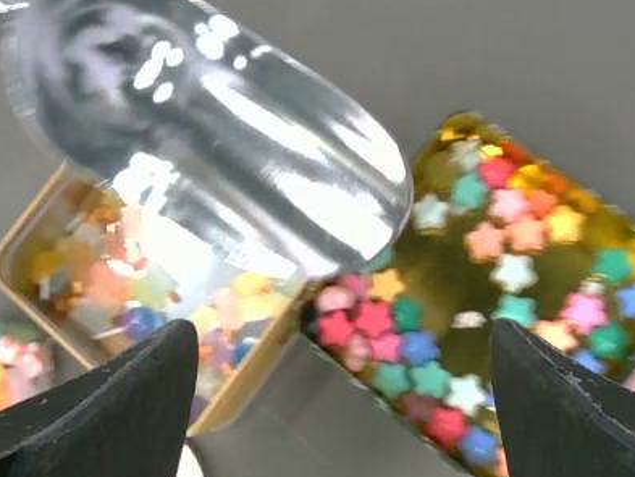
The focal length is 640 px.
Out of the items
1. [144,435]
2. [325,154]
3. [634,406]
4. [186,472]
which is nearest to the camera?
[634,406]

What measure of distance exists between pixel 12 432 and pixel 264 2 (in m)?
0.447

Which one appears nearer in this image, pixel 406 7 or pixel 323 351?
pixel 323 351

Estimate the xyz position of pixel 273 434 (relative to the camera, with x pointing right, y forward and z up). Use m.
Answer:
(-0.028, 0.416, -0.128)

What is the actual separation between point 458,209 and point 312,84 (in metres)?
0.254

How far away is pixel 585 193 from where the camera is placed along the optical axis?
361 mm

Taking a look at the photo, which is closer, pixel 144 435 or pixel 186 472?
pixel 144 435

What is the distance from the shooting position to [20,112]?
0.510 meters

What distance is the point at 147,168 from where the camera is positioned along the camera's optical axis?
7.08 inches

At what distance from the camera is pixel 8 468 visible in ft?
0.232

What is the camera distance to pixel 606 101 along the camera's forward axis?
413 millimetres

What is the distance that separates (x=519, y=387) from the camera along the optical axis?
0.398 ft

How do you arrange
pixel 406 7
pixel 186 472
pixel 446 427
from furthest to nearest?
pixel 406 7 → pixel 186 472 → pixel 446 427

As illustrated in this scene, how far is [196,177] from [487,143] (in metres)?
0.269

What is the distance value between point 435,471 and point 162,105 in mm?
300

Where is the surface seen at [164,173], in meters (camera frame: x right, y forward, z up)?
(-0.042, 0.180, 0.018)

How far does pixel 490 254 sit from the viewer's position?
39.5 centimetres

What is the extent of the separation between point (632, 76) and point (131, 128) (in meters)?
0.360

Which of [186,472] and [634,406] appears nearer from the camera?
[634,406]

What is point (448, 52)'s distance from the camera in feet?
1.456

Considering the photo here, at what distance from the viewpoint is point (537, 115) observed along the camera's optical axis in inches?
16.59

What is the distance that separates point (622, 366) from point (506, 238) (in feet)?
0.337

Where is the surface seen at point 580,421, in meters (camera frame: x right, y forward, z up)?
(0.038, 0.088, -0.026)
